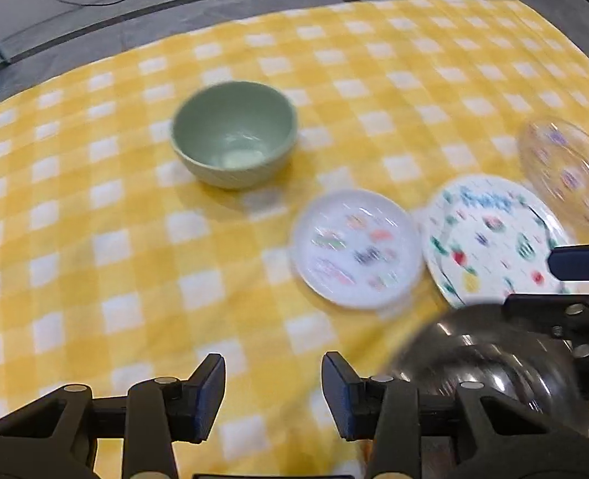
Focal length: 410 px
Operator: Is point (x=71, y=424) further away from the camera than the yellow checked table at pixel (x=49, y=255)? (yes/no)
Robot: no
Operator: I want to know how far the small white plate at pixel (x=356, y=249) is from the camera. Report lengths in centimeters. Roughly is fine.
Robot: about 32 centimeters
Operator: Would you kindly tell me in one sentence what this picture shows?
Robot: The picture shows a few dishes on a yellow and white checked tablecloth, with black gripper fingers in the foreground.
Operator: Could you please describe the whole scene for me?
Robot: A table is covered with a yellow and white checked cloth, and a pale green bowl, a small white plate and a plate with a colourful pattern are set out on it. A dark, shiny rounded object is at the lower right, and a clear dish is partly visible at the right edge. Black gripper parts show along the bottom and right side of the view.
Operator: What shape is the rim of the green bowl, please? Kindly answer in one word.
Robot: Round
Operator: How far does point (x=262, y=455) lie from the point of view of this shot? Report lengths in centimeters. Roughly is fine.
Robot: about 25 centimeters
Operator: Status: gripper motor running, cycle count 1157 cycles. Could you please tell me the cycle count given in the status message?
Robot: The cycle count is 1157 cycles.
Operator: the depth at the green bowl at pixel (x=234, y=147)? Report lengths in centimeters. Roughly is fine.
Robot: about 35 centimeters
